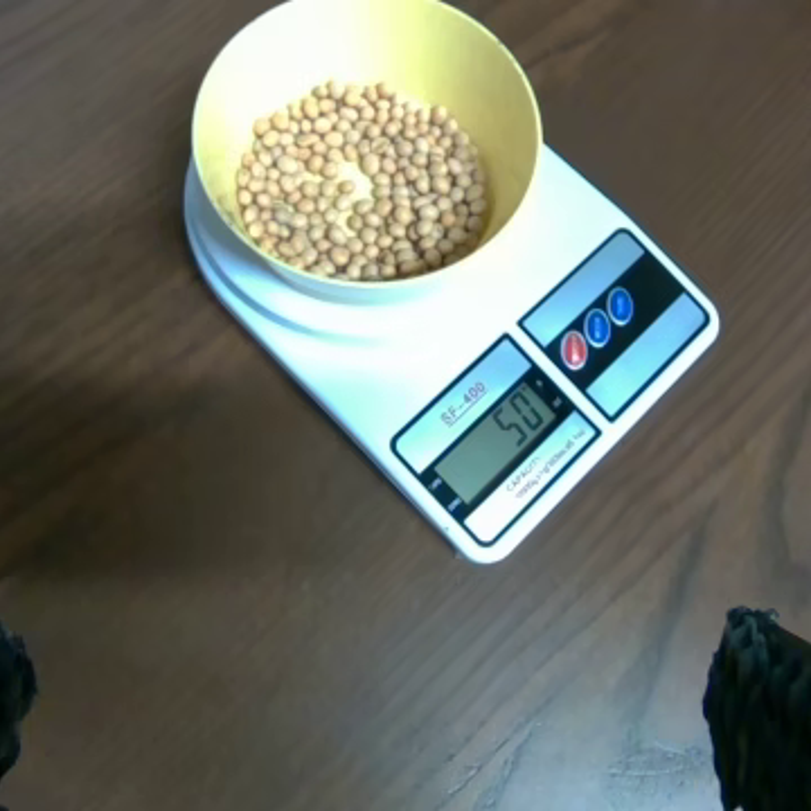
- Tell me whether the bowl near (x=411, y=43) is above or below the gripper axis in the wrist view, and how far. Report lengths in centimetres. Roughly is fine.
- up: 7 cm
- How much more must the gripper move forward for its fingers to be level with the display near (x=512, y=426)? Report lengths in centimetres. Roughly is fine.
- about 18 cm
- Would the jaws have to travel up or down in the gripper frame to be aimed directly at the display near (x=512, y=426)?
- down
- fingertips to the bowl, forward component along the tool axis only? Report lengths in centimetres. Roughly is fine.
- about 25 cm
